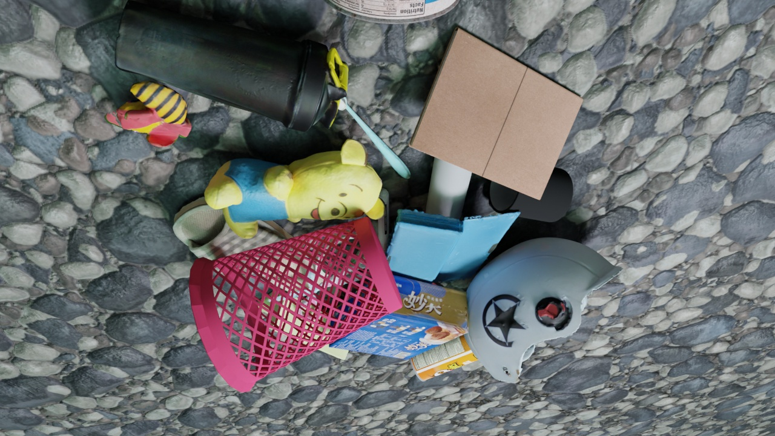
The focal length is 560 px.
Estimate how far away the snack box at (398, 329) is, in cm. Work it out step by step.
Opposite edges: (330, 348), (465, 293)
Physical span across the view ≈ 23.7 cm
Span in the image = √((465 − 330)² + (348 − 293)²) = 146 px
Distance = focal length × physical span ÷ span in the image = 560 × 23.7 ÷ 146 = 90.9 cm
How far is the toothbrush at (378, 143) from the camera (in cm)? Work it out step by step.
Opposite edges: (339, 100), (409, 177)
Physical span across the view ≈ 13.4 cm
Span in the image = √((409 − 339)² + (177 − 100)²) = 104 px
Distance = focal length × physical span ÷ span in the image = 560 × 13.4 ÷ 104 = 72.2 cm
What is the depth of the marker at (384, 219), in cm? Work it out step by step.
Opposite edges: (383, 188), (383, 249)
Physical span across the view ≈ 9.1 cm
Span in the image = 249 − 188 = 61 px
Distance = focal length × physical span ÷ span in the image = 560 × 9.1 ÷ 61 = 83.5 cm
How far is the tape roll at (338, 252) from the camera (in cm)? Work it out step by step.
Opposite edges: (339, 224), (350, 277)
Physical span across the view ≈ 8.3 cm
Span in the image = √((350 − 339)² + (277 − 224)²) = 54 px
Distance = focal length × physical span ÷ span in the image = 560 × 8.3 ÷ 54 = 86.1 cm
